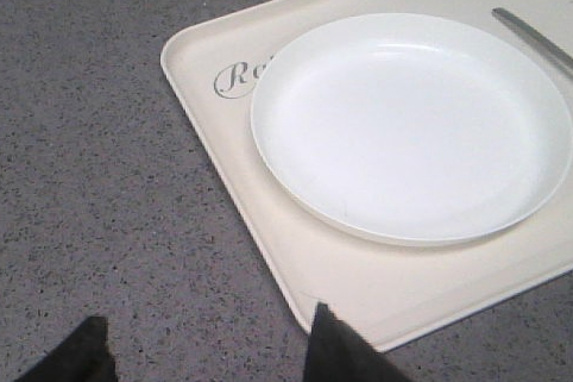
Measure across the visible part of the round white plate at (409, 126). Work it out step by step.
Physical size ≈ 18.3 cm
Edge pixels: (252, 129), (572, 129)
Size in pixels = 572 − 252 = 320 px
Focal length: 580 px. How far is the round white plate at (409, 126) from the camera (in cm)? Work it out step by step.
Depth = focal length × physical size / size in pixels = 580 × 18.3 / 320 = 33.2 cm
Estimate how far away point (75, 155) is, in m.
0.373
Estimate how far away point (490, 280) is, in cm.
30.4
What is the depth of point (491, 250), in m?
0.313
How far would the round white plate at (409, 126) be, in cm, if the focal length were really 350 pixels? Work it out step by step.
Depth = focal length × physical size / size in pixels = 350 × 18.3 / 320 = 20.0 cm
